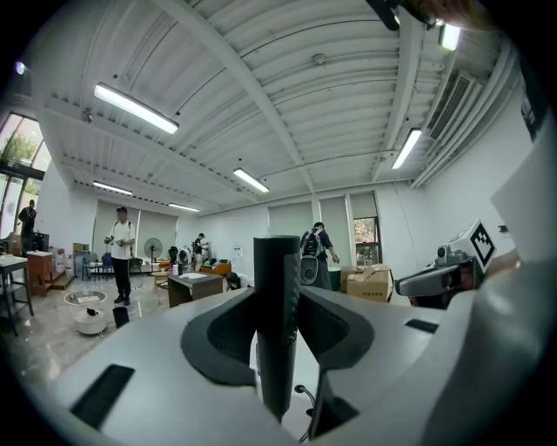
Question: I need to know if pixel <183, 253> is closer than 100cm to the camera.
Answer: No.

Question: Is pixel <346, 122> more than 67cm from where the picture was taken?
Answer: Yes.

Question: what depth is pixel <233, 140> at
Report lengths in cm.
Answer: Approx. 192cm.

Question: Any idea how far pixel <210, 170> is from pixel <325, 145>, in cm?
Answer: Approx. 246cm.

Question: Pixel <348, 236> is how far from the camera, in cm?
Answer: Approx. 340cm.

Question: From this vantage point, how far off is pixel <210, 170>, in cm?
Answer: Approx. 268cm.

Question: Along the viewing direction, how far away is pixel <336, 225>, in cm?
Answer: Approx. 359cm.

